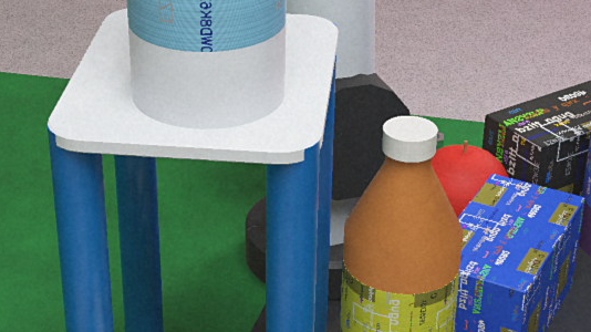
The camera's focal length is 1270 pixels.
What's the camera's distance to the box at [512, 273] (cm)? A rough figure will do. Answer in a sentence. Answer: Seen from the camera, the box at [512, 273] lies at a depth of 84 centimetres.
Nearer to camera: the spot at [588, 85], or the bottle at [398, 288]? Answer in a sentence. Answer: Of the bottle at [398, 288] and the spot at [588, 85], the one nearer the lens is the bottle at [398, 288].
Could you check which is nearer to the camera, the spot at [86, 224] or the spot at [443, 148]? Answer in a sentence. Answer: The nearer to the camera, of the spot at [86, 224] and the spot at [443, 148], is the spot at [86, 224].
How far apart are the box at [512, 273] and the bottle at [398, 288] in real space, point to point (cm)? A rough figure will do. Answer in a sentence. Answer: The box at [512, 273] and the bottle at [398, 288] are 14 centimetres apart.
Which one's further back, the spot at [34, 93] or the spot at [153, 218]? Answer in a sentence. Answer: Of the two, the spot at [34, 93] and the spot at [153, 218], the farther is the spot at [34, 93].
